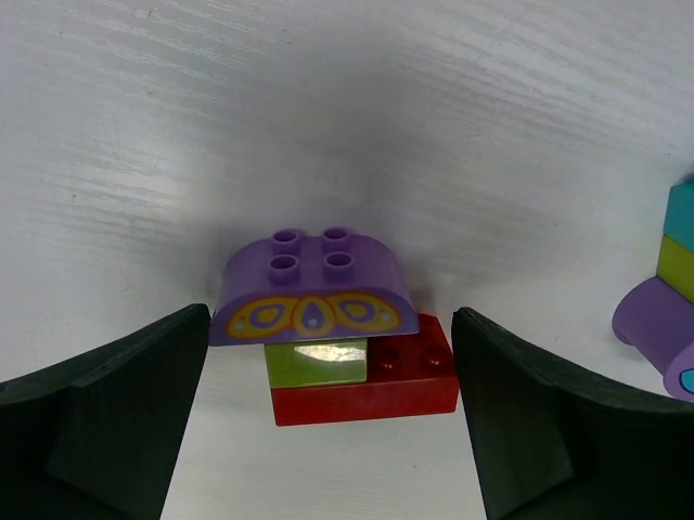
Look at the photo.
### Which side should I shove the lime brick seen at (676, 264) from, left or right, so it slides out of the frame across the more distant side edge?
right

### If the arm adds an item to the right end of the row formed by the purple two-by-four brick seen at (311, 271) and the lime brick seen at (676, 264), which one does it go next to, the lime brick seen at (676, 264) or the purple two-by-four brick seen at (311, 271)?
the lime brick

